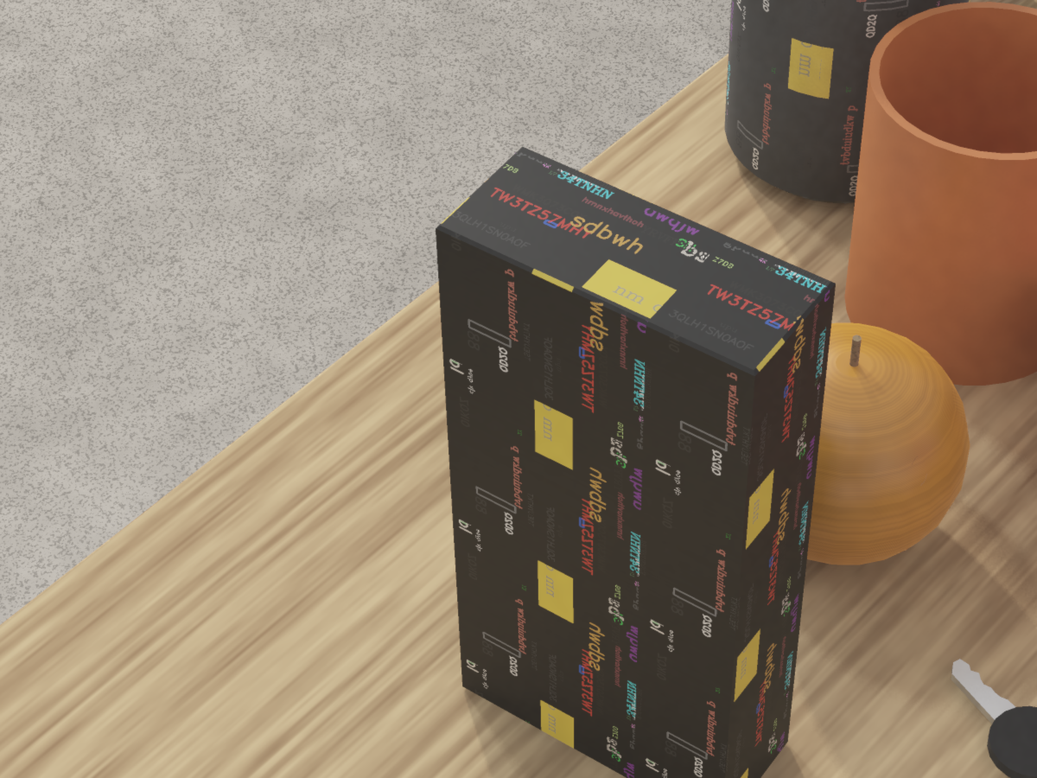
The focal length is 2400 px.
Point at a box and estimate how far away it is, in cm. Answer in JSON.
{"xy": [628, 469], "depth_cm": 57.0}
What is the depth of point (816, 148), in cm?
80.2
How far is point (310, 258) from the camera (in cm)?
211.8
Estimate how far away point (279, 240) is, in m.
2.136
